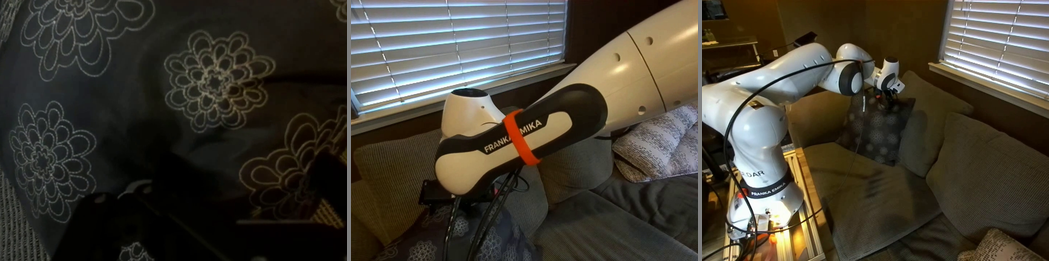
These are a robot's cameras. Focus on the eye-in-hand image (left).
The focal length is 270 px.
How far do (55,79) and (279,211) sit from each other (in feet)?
0.480

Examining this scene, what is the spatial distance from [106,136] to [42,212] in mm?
72

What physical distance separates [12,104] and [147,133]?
4.26 inches

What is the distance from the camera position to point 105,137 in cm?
14.9

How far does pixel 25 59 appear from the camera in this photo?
0.181m

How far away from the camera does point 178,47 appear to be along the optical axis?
12.9cm

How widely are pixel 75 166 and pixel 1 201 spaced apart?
190 mm

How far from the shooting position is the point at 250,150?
0.404 feet

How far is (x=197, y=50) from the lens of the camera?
12.7cm

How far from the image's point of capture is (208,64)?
0.125 meters

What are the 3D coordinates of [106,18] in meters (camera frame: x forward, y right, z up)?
(0.144, -0.035, 0.059)

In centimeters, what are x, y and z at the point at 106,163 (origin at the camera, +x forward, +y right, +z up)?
(15.1, -3.7, -1.9)

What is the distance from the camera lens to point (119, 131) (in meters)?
0.145

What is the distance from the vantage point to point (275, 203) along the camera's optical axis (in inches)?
5.14

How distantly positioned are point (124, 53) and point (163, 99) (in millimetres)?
32

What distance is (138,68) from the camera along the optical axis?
137 mm

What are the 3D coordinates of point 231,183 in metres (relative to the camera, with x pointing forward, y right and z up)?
(0.126, 0.028, -0.025)

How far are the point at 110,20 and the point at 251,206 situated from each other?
120 mm

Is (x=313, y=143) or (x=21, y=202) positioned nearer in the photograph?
(x=313, y=143)

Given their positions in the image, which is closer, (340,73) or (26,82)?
(340,73)
